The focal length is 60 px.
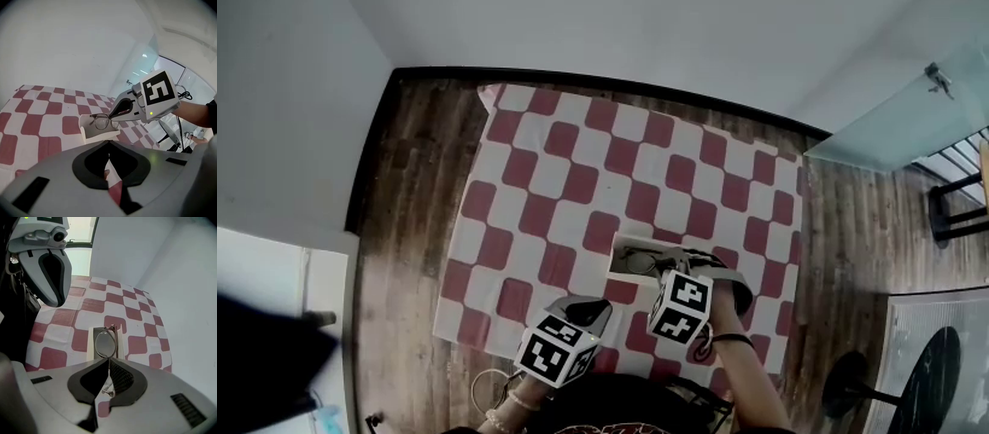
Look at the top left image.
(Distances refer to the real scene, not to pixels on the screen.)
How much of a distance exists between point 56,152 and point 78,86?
3.307 feet

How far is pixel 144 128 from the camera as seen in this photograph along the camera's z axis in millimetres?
452

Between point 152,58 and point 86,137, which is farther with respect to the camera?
point 152,58

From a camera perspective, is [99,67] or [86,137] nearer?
[86,137]

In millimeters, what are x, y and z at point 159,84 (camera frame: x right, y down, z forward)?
(88, -42, 90)

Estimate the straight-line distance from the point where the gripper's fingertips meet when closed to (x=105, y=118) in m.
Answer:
0.110

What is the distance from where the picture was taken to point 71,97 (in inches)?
13.32

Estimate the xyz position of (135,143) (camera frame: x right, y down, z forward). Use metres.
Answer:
(0.136, 0.173, 0.280)

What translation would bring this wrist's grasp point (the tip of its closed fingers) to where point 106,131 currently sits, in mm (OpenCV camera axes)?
(-15, 38, 136)

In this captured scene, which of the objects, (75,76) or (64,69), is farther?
(75,76)

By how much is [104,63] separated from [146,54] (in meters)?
1.132

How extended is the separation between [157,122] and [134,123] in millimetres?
1715

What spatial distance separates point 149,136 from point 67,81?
1.125m

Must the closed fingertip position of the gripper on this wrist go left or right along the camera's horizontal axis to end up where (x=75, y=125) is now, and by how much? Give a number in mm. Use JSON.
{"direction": "left", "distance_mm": 128}

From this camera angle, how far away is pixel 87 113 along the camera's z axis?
0.978 ft

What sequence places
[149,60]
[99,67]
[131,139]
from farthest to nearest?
[149,60] > [99,67] > [131,139]

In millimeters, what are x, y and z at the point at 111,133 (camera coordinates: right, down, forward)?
(11, 102, 247)

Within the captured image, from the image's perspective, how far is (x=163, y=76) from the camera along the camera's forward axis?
84 mm

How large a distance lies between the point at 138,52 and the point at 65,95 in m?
1.581

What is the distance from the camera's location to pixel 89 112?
316 mm

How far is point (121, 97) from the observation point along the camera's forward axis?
0.195 metres

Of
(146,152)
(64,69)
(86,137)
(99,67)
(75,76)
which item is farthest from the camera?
(99,67)

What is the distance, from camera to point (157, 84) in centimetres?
9.4

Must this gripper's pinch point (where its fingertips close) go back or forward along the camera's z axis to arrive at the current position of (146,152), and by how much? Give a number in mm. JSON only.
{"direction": "back", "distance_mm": 52}

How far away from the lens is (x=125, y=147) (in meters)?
0.081

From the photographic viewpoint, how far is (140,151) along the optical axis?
0.206ft

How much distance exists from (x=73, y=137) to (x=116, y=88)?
1415 mm
